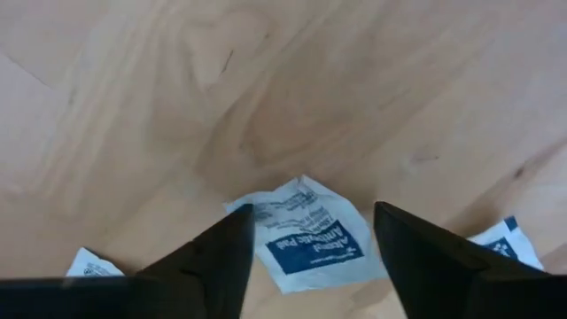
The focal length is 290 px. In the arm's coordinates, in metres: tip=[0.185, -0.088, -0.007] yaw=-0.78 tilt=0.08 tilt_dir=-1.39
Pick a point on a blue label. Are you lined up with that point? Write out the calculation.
Blue label: pixel (305, 235)
Going straight down, the gripper lands at: (312, 212)
Error right in the image ≈ -0.002 m
Error up in the image ≈ -0.009 m
Image right, in the arm's axes = (cos(yaw), sin(yaw)) = (cos(-0.78), sin(-0.78)) = (0.711, -0.703)
Image up, in the arm's axes = (-sin(yaw), cos(yaw)) = (0.703, 0.711)
Move = error right · image right + error up · image up = -0.002 · (0.711, -0.703) + (-0.009) · (0.703, 0.711) = (-0.008, -0.005) m
New position = tip + move = (0.185, -0.088) + (-0.008, -0.005) = (0.177, -0.093) m
Length of the move = √((-0.008)² + (-0.005)²) = 0.009 m
Lined up (within 0.02 m)? 0.009 < 0.02, so yes
